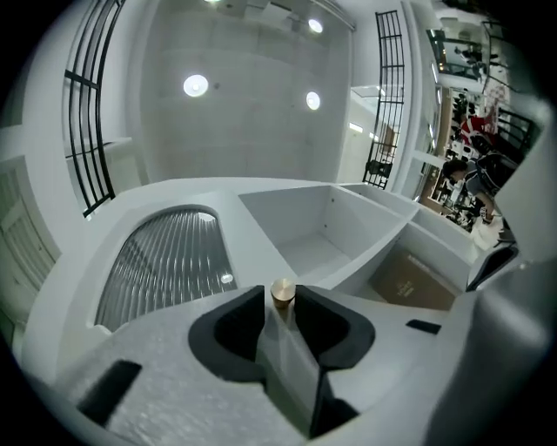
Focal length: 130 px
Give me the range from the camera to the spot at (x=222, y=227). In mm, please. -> 193 mm
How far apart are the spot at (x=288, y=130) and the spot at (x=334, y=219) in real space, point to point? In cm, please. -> 482.2 cm
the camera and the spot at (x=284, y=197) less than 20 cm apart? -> no
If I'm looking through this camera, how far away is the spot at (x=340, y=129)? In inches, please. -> 160.9 in
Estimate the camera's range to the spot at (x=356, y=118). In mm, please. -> 4137 mm
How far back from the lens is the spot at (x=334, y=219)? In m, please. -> 0.544 m
